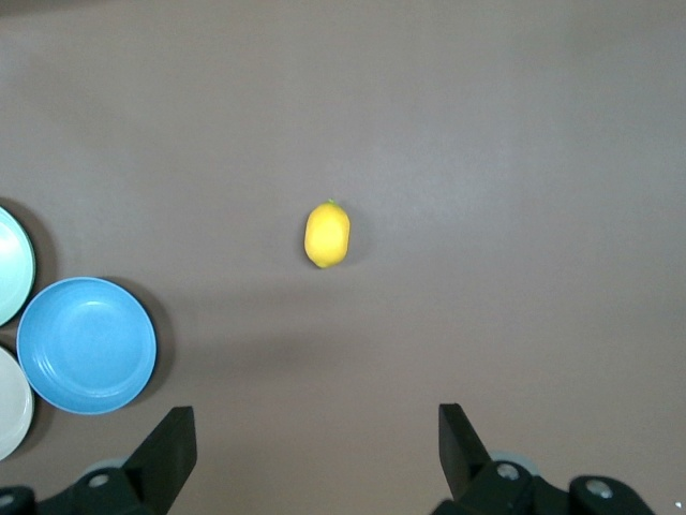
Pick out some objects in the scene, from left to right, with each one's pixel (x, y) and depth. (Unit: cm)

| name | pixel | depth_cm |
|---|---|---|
| blue plate | [17, 261] | 58.2 |
| blue plate | [86, 344] | 59.6 |
| yellow lemon | [327, 229] | 53.2 |

